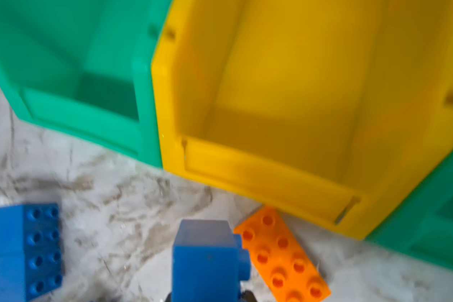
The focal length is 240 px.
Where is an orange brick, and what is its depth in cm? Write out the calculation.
Position in the image: (281, 263)
Endpoints: (260, 275), (302, 247)
Size in the image = sqrt((302 - 260)^2 + (275 - 247)^2) = 50 px
Actual size ≈ 3.2 cm
Depth = focal length * actual size / size in the image = 240 * 3.2 / 50 = 15.4 cm
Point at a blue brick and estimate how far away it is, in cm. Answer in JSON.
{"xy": [202, 271], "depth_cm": 7.1}
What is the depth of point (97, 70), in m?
0.208
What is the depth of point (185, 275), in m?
0.071
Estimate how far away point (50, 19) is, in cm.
17.3
